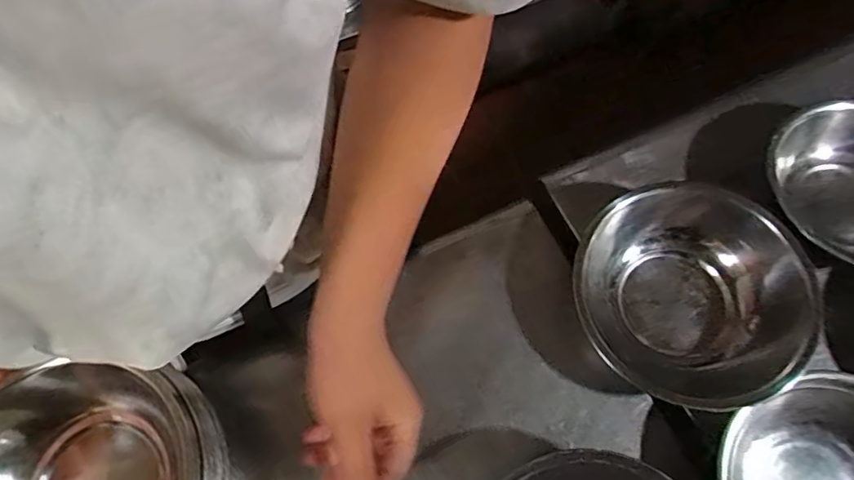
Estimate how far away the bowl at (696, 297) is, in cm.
47.2
